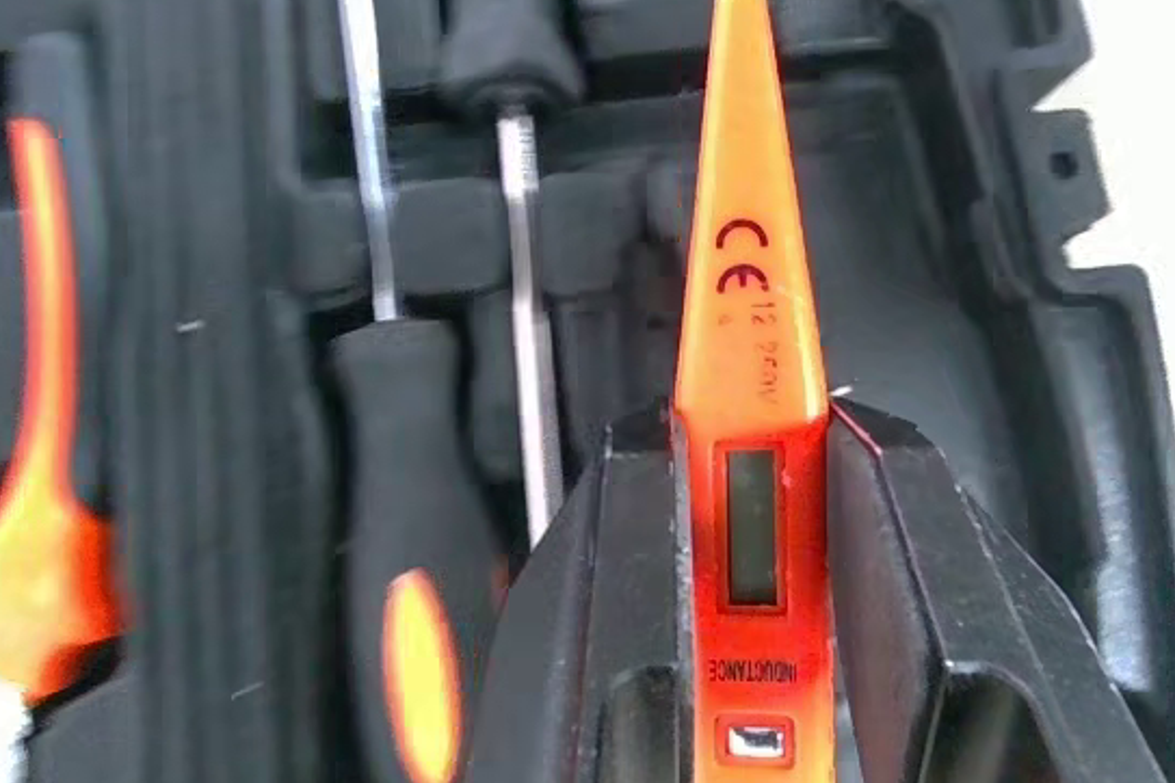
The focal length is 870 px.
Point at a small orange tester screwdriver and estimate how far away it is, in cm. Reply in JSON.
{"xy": [734, 273], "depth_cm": 9.2}
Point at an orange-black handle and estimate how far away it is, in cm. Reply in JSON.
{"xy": [412, 619], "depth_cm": 12.3}
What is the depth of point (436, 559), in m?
0.127
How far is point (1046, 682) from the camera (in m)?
0.059
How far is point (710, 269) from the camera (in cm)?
9.2
